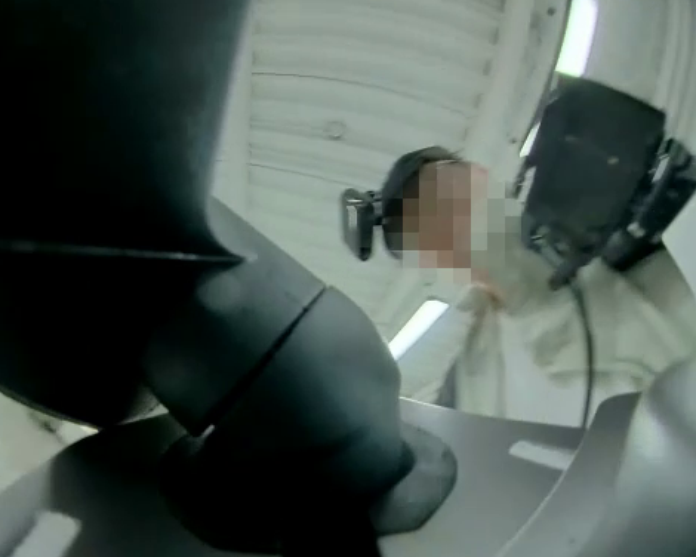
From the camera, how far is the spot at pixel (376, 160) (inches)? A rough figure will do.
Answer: 61 in, roughly.
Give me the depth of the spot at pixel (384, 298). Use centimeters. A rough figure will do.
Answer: Looks like 245 cm.
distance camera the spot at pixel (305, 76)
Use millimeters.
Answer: Its depth is about 1205 mm.
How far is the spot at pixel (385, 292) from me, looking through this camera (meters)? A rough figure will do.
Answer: About 2.40 m.
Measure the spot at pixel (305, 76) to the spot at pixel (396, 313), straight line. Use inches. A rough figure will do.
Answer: I get 86 in.
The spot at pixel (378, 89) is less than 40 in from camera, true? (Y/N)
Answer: N
